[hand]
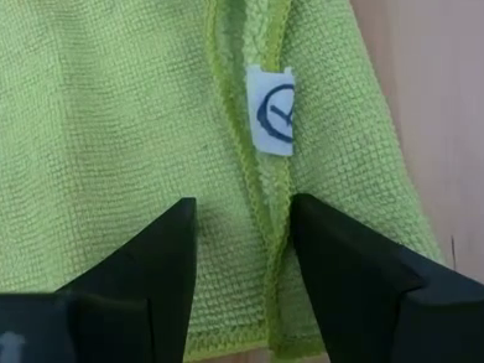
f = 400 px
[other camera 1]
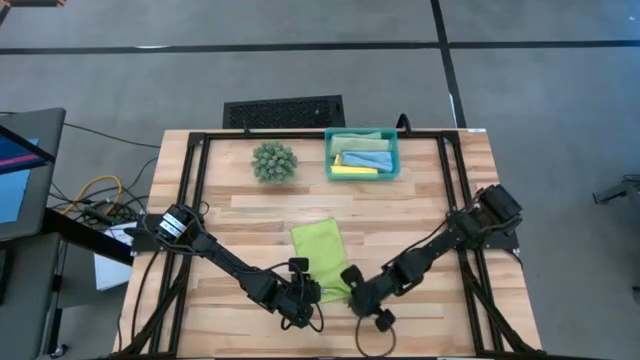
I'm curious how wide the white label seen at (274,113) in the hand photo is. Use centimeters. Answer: Maybe 1.1 cm.
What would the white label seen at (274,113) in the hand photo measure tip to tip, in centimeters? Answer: Roughly 2.1 cm at its longest.
